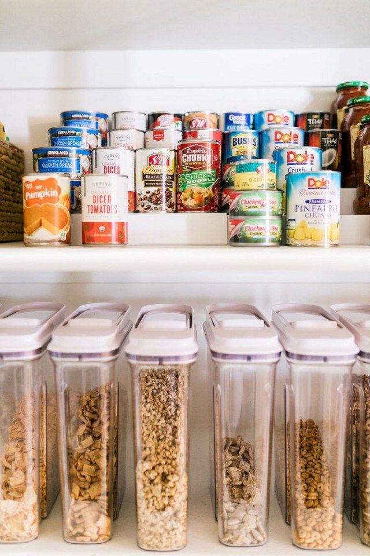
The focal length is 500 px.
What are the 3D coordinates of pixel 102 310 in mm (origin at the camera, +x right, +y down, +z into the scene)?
(-163, 64, 989)

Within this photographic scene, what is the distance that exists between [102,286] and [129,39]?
55cm

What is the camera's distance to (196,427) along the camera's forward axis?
113 centimetres

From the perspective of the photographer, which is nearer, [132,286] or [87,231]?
[87,231]

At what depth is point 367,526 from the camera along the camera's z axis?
0.79 m

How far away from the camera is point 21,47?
44.0 inches

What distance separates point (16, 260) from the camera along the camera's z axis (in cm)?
73

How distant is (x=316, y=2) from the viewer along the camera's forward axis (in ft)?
2.99

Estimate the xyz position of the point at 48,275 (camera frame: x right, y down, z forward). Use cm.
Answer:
(-32, 0, 117)

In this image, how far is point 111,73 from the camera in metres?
1.13

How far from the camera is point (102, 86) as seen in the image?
1136 mm

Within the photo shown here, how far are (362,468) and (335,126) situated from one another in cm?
70

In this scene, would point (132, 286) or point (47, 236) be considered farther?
point (132, 286)

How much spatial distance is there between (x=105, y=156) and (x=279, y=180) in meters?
0.33

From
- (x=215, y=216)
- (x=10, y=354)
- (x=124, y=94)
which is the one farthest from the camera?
(x=124, y=94)

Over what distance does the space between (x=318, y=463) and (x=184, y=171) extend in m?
0.56

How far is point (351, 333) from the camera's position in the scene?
30.7 inches

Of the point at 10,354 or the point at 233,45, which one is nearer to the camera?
the point at 10,354

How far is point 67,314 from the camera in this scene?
117 cm

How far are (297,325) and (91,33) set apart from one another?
736 mm

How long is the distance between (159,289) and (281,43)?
61 cm

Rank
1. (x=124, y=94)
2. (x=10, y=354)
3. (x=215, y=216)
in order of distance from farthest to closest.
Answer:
(x=124, y=94) > (x=215, y=216) > (x=10, y=354)

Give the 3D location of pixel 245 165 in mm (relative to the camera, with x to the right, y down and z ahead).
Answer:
(104, -192, 852)
